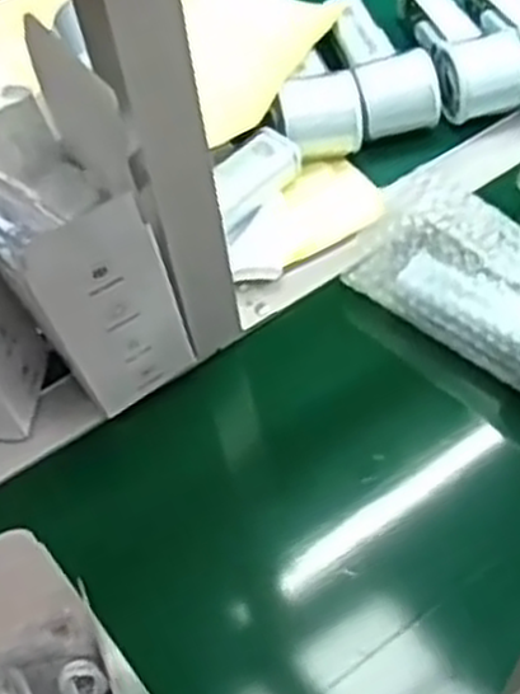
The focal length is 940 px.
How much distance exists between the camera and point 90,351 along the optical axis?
1.886 feet

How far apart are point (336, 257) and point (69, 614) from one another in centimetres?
36.2

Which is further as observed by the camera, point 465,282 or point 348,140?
point 348,140

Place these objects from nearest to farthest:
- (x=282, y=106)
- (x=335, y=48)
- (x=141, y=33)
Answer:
(x=141, y=33), (x=282, y=106), (x=335, y=48)

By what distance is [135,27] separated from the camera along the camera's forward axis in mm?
466

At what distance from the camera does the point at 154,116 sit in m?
0.504

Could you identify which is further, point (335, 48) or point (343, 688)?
point (343, 688)

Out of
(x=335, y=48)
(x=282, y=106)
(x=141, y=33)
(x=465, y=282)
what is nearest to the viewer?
(x=141, y=33)

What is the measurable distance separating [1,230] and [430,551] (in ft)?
2.259

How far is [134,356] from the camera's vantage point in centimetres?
60.7

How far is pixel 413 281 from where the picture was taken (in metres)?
0.643

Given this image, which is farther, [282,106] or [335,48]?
[335,48]

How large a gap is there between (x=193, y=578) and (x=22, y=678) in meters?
0.472

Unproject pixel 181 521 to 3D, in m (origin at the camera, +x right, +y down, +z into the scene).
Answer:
(-0.066, 0.148, 0.797)

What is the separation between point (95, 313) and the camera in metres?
0.545

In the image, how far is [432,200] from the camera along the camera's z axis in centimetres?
64.3

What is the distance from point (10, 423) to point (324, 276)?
0.231 meters

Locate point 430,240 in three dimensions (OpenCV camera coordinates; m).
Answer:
(0.113, -0.069, 0.633)

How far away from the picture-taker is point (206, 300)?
619 mm

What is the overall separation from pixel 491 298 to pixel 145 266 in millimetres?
221

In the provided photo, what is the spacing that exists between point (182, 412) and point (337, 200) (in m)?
0.196

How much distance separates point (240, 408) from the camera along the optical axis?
2.424ft

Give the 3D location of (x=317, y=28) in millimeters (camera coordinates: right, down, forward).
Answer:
(48, -245, 789)
